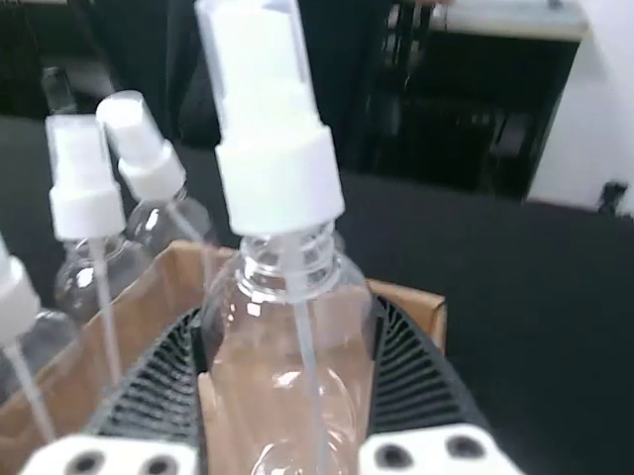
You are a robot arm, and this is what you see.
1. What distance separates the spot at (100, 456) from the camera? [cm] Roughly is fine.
Roughly 7 centimeters.
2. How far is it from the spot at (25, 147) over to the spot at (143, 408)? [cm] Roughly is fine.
Best guess: 48 centimeters.
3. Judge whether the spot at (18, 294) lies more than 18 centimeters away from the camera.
No
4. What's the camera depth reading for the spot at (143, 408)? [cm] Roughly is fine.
Looks like 9 centimeters.
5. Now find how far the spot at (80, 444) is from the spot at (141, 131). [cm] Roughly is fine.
13 centimeters
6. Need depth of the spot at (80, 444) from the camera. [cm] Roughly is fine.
Approximately 8 centimeters.
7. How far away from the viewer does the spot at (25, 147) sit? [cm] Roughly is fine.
The camera is 47 centimeters from the spot at (25, 147).
